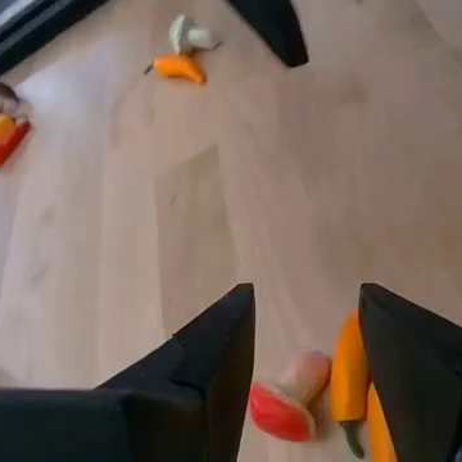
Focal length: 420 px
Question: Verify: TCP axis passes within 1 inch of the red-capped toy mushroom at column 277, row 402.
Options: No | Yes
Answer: No

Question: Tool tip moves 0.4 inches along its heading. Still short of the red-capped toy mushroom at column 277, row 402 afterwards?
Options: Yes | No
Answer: Yes

